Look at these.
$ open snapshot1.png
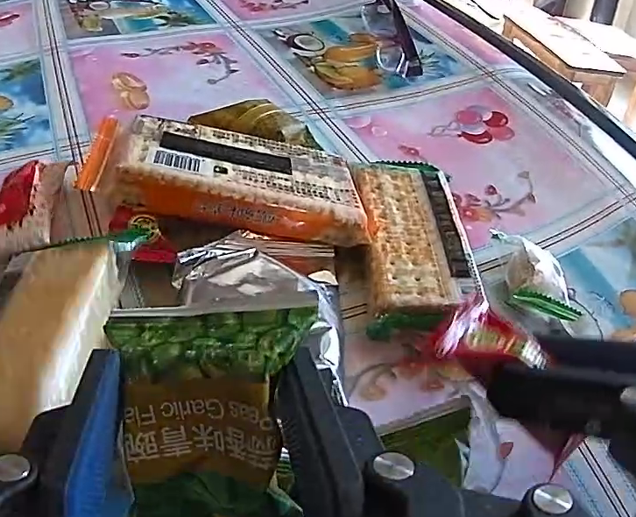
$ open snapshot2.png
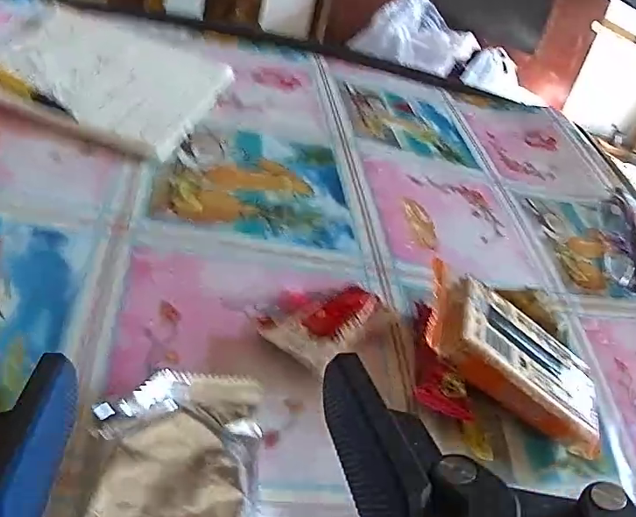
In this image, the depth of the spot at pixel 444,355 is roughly 24.3cm.
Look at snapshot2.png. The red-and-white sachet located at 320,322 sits 25.1cm from the camera.
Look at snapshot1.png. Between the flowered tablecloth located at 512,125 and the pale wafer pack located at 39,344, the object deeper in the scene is the flowered tablecloth.
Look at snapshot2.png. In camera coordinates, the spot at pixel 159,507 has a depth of 16.1cm.
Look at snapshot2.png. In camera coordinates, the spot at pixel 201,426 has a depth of 19.3cm.
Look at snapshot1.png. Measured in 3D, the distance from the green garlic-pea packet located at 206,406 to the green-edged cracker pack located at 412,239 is 13.9cm.
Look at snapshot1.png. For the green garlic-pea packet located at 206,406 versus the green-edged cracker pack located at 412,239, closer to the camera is the green garlic-pea packet.
